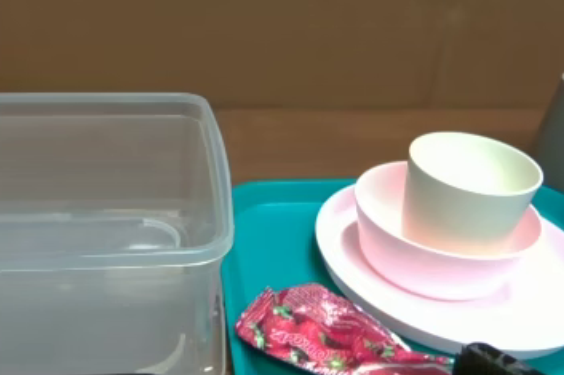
where is the red wrapper at [304, 324] relative to the pale pink dish at [446, 275] in camera left/right, up/down, forward/back terms?
0.092 m left / 0.024 m down / 0.023 m back
The cup: which way does the red wrapper have to move to get there, right or left?
Right
Does 0.1 m of forward motion overshoot the cup, in terms of where the gripper's fingertips end up? Yes or no?
No
With the cup as the fixed target, is the pale pink dish at [446, 275] moved down or up in the image?
Up
